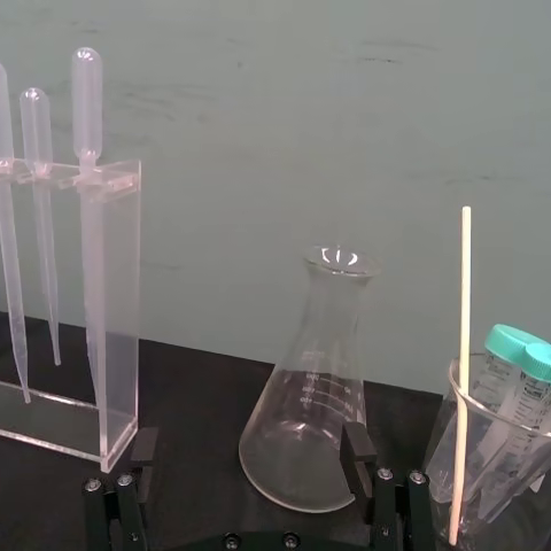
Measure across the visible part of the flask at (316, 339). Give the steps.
Physical size ≈ 15.7 cm
Opposite edges: (290, 509), (331, 246)
Size in the image = sqrt((331 - 290)^2 + (509 - 246)^2) = 266 px
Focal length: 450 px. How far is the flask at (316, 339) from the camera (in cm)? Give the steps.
Depth = focal length * physical size / size in the image = 450 * 15.7 / 266 = 26.6 cm
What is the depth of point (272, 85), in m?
0.57
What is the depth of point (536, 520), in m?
0.24
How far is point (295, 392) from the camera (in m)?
0.26
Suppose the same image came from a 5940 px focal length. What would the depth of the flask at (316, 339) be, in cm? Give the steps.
Depth = focal length * physical size / size in the image = 5940 * 15.7 / 266 = 350.6 cm
